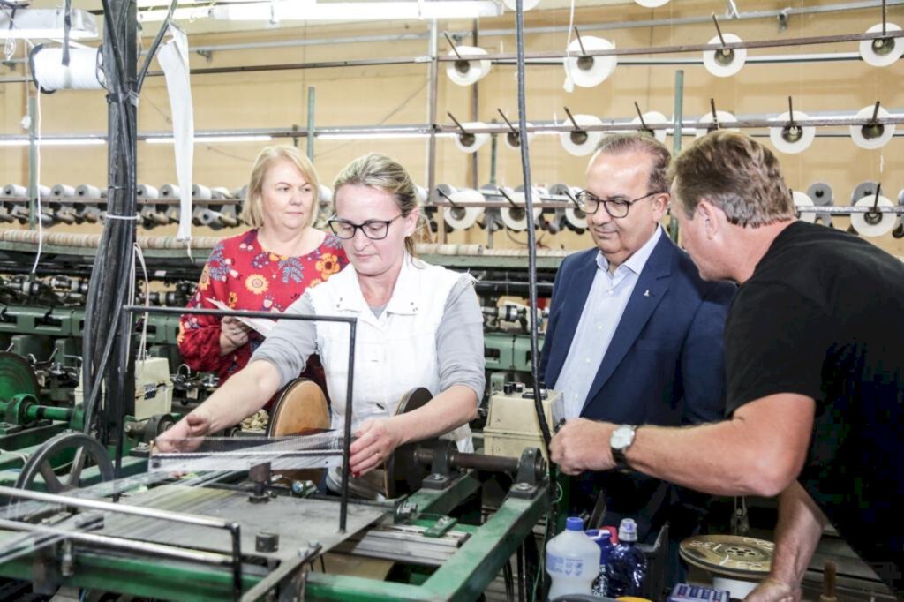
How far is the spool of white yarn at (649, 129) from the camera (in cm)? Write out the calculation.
Opposite edges: (633, 118), (666, 135)
Actual size: about 21.6 cm
Size in the image = sqrt((666 - 633)^2 + (135 - 118)^2) = 37 px
Focal length: about 830 px
Depth = focal length * actual size / size in the image = 830 * 21.6 / 37 = 484.5 cm
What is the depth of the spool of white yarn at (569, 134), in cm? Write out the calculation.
Opposite edges: (559, 135), (604, 135)
Actual size: about 26.8 cm
Size in the image = 604 - 559 = 45 px
Depth = focal length * actual size / size in the image = 830 * 26.8 / 45 = 494.3 cm
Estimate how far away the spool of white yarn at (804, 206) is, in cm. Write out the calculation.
Opposite edges: (800, 191), (810, 222)
Actual size: about 18.2 cm
Size in the image = sqrt((810 - 800)^2 + (222 - 191)^2) = 33 px
Depth = focal length * actual size / size in the image = 830 * 18.2 / 33 = 457.8 cm
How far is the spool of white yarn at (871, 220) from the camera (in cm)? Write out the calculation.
Opposite edges: (850, 216), (897, 216)
Actual size: about 25.9 cm
Size in the image = 897 - 850 = 47 px
Depth = focal length * actual size / size in the image = 830 * 25.9 / 47 = 457.4 cm
